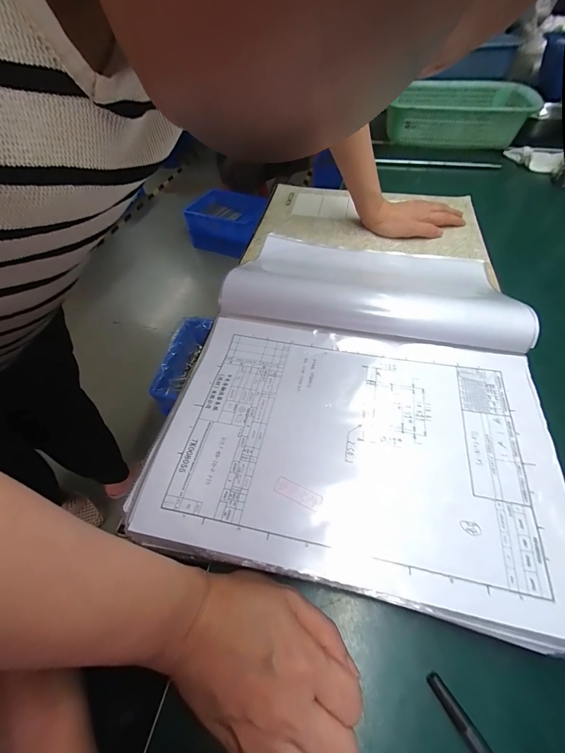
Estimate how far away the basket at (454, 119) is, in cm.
67.2
